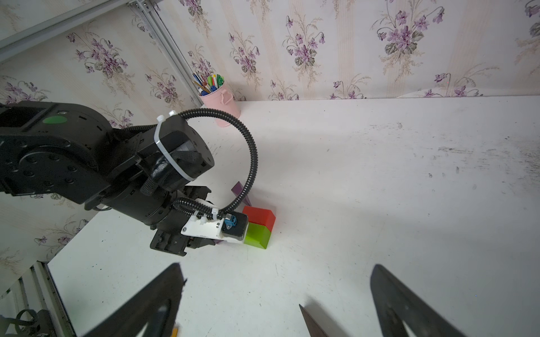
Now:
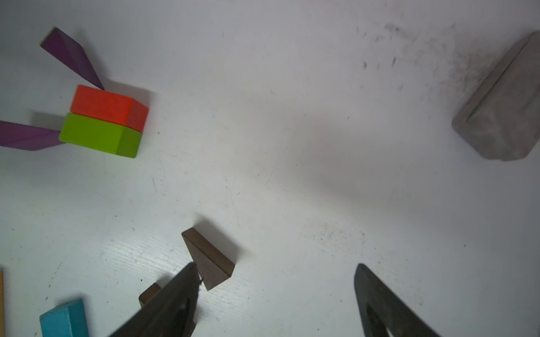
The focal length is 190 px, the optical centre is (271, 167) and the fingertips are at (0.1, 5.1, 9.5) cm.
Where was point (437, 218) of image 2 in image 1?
out of view
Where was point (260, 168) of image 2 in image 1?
[356, 257]
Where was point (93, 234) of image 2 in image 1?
[233, 306]
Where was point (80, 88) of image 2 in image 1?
[244, 207]
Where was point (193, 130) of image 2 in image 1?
[303, 229]
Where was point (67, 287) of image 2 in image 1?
out of view
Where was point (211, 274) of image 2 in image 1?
out of view
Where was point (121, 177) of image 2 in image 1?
[256, 262]
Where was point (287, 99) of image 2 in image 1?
[369, 204]
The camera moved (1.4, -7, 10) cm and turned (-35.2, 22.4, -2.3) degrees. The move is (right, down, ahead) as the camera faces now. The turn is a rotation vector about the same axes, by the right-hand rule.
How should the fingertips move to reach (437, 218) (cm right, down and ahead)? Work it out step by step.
Match in image 1: out of view, so can't triangulate
Estimated depth: about 23.7 cm
Right of the camera: about 20.7 cm
Down from the camera: about 6.0 cm
Offset = (right, down, depth) - fingertips = (20.7, 6.0, 23.7) - (0.1, 5.1, 9.5) = (20.6, 0.9, 14.2) cm
Would closing now pinch that exact spot? no
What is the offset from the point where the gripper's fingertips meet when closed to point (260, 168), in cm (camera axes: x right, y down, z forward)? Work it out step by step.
Match in image 1: (356, 257)
Lens distortion: small, but non-square pixels can throw off triangulation
Estimated depth: about 23.3 cm
Right of the camera = (x - centre x) * depth / focal length = (260 - 271) * 23.3 / 190 = -1.3 cm
Down from the camera = (y - centre y) * depth / focal length = (168 - 167) * 23.3 / 190 = 0.1 cm
Offset = (right, down, depth) - fingertips = (-1.3, 0.1, 23.3) - (0.1, 5.1, 9.5) = (-1.4, -5.0, 13.8) cm
Would closing now pinch that exact spot? no
